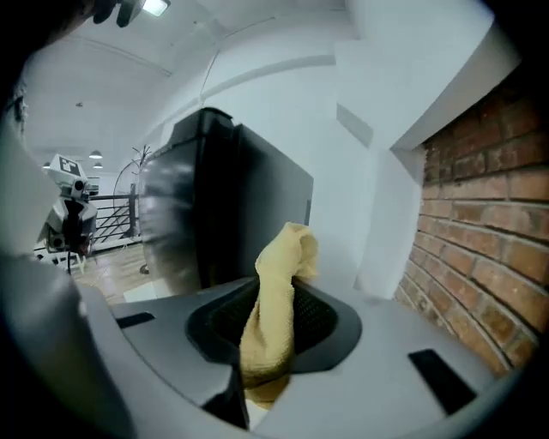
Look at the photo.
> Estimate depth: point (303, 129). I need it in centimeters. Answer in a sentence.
The z-distance from the camera to point (303, 129) is 66.9 centimeters.
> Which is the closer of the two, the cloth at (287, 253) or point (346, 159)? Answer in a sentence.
The cloth at (287, 253) and point (346, 159) differ in depth, and the closer of them is the cloth at (287, 253).
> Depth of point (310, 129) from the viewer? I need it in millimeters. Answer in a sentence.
In camera coordinates, point (310, 129) has a depth of 655 millimeters.
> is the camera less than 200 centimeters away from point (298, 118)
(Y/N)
Y
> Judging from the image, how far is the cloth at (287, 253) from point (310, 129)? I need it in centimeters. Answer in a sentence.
Going straight from the cloth at (287, 253) to point (310, 129) covers 78.6 centimeters.
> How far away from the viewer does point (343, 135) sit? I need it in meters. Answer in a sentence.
Along the camera's viewing axis, point (343, 135) is 0.591 meters out.
